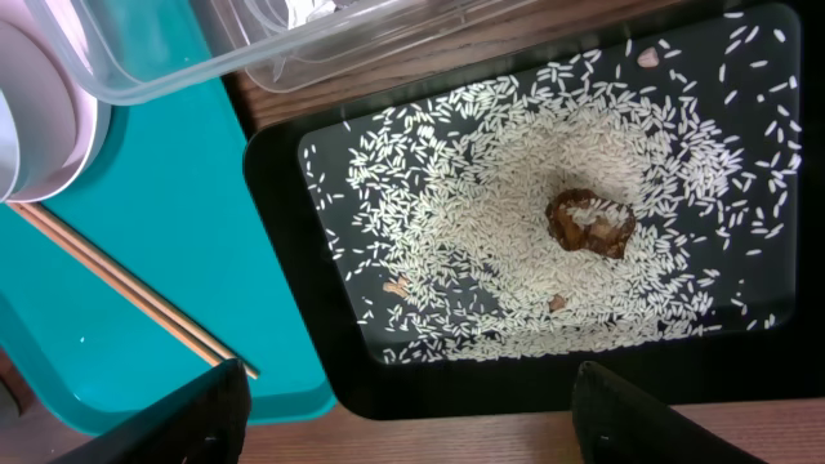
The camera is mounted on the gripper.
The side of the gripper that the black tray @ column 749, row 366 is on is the right.
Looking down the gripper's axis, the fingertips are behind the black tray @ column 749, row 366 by 10.0 cm.
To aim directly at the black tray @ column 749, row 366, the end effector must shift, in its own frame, down.
